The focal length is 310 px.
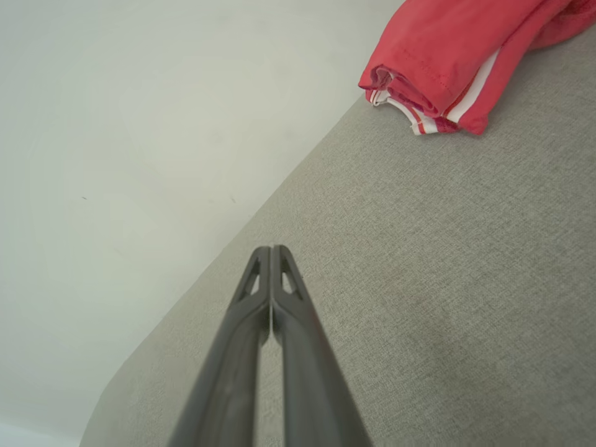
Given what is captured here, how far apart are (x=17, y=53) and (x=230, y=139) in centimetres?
38.5

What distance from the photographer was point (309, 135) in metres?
0.616

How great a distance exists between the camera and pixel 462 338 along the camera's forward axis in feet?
0.551

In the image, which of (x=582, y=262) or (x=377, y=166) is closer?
(x=582, y=262)

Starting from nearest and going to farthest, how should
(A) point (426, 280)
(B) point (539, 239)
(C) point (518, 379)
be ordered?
(C) point (518, 379)
(B) point (539, 239)
(A) point (426, 280)

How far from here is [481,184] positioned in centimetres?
20.9

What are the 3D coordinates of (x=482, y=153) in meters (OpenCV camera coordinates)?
(0.131, -0.050, 0.222)

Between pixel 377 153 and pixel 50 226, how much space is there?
0.704 meters

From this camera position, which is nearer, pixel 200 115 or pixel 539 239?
pixel 539 239

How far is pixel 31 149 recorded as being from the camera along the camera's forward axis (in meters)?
0.552

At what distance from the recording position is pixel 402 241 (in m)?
0.231

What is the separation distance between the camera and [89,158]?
575mm

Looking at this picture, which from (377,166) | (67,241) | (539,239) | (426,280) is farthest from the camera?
(67,241)

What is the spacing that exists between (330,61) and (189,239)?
0.476 meters

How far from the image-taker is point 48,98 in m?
0.515

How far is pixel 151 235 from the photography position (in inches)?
26.67

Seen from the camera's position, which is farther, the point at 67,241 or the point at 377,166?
the point at 67,241

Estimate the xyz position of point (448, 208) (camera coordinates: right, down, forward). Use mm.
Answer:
(104, -10, 218)

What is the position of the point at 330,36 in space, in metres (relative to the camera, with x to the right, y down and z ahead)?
(0.057, -0.331, 0.537)

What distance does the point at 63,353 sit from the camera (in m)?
0.820

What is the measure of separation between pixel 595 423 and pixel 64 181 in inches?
30.63

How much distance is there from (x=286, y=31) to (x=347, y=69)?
12.9cm

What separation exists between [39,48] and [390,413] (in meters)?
0.703
